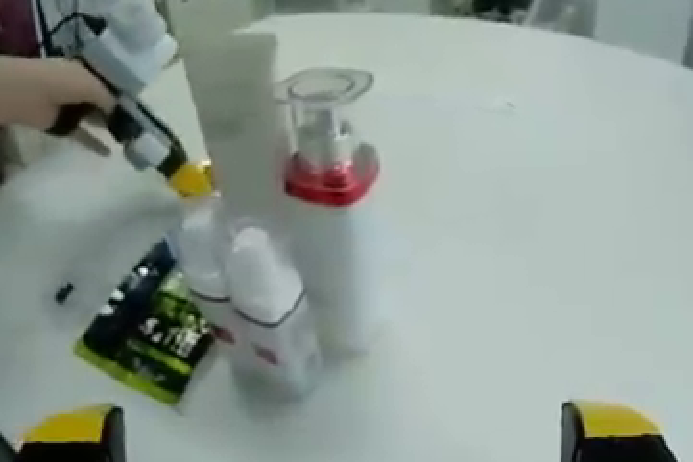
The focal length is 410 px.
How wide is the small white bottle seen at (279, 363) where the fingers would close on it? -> 3.2cm.
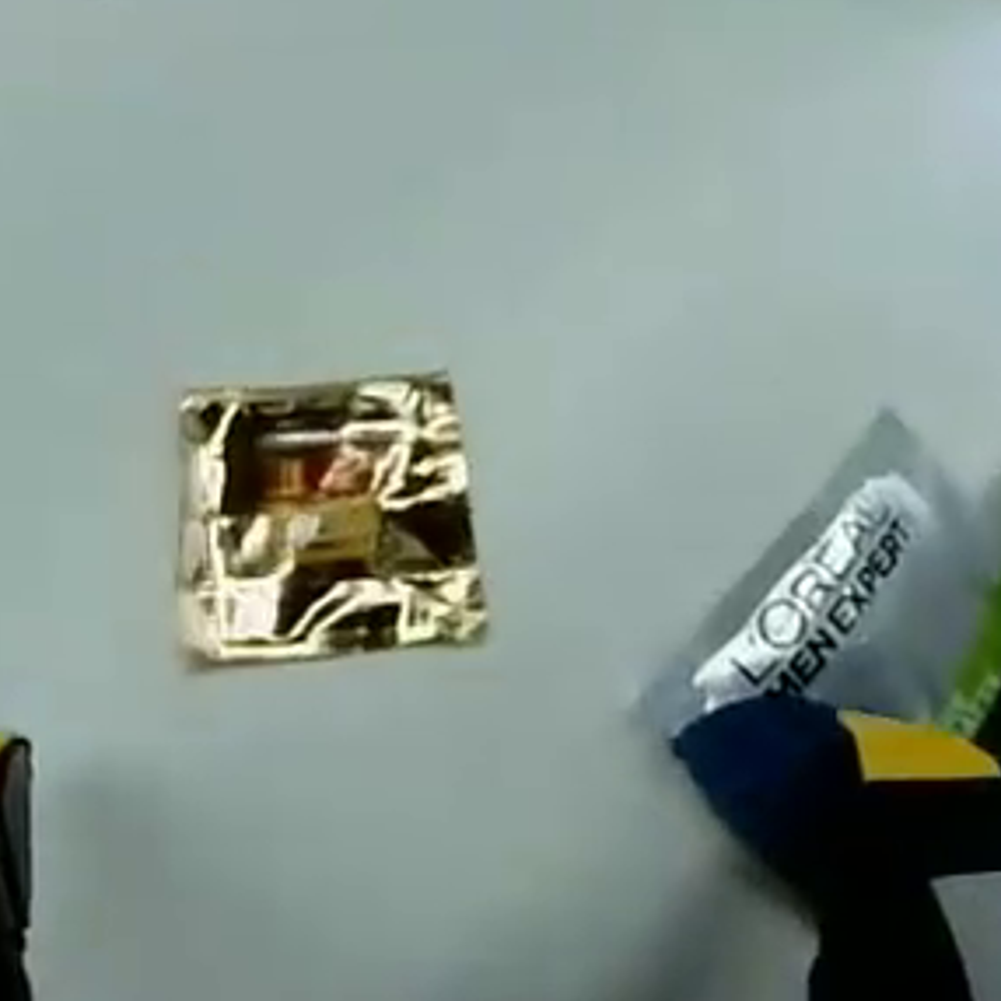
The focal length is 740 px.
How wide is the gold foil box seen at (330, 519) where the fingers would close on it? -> 6.3cm.
